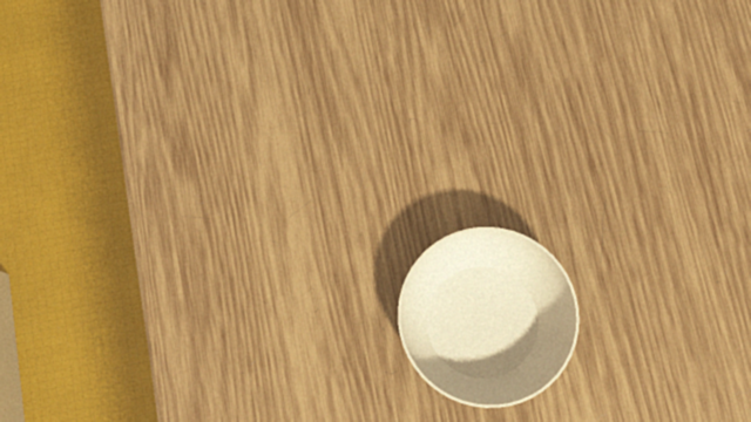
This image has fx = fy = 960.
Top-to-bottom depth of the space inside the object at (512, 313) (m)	0.026
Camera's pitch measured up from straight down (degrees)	13
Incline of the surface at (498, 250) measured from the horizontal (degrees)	55
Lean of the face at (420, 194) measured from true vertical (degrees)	90
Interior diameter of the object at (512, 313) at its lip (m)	0.080
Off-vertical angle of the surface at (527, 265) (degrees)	36
